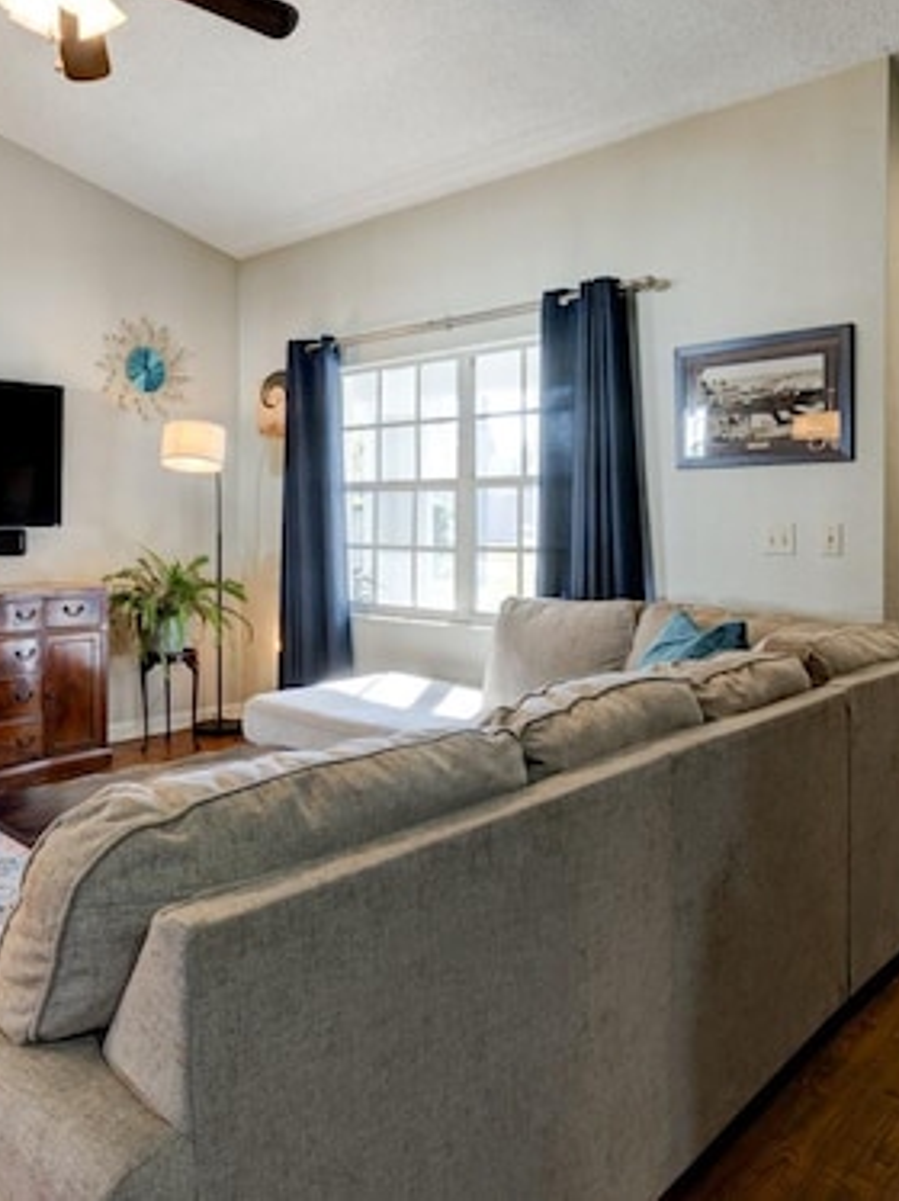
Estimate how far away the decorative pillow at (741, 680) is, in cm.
195.1
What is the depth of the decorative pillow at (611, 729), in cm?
157.8
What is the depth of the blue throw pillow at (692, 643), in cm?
262.0
